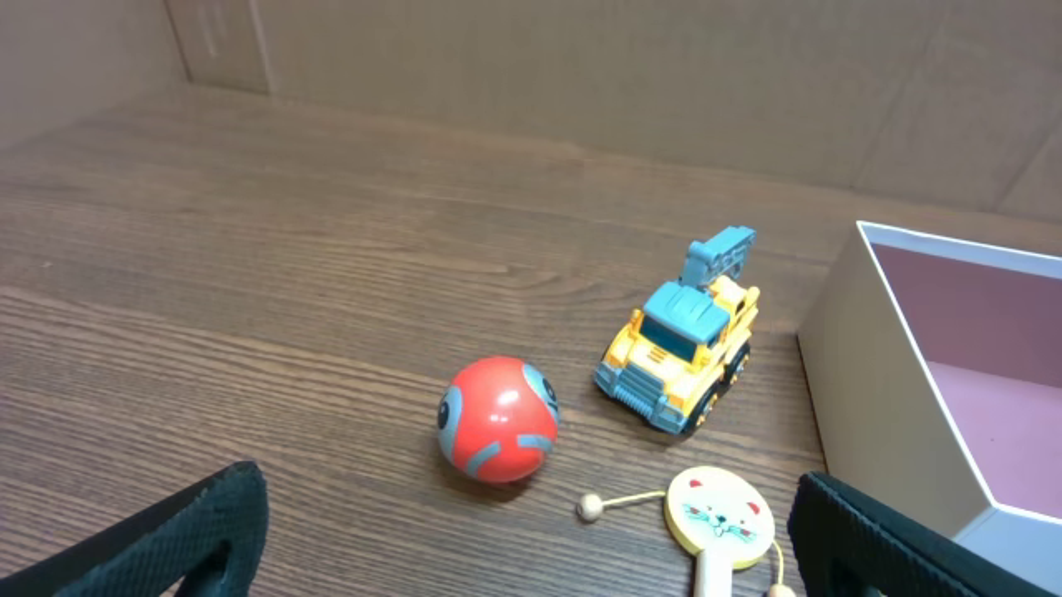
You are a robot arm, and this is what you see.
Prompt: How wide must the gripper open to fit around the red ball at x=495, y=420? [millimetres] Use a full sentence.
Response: The red ball at x=495, y=420 is approximately 54 millimetres in width.

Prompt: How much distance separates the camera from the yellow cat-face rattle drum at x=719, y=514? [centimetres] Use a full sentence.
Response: Relative to the camera, the yellow cat-face rattle drum at x=719, y=514 sits at a depth of 25.5 centimetres.

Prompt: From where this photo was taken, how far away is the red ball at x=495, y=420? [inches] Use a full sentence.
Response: From where the picture was taken, the red ball at x=495, y=420 is about 9.2 inches away.

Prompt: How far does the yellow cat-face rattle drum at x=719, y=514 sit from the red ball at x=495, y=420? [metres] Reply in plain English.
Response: Straight-line distance, the red ball at x=495, y=420 to the yellow cat-face rattle drum at x=719, y=514: 0.118 metres.

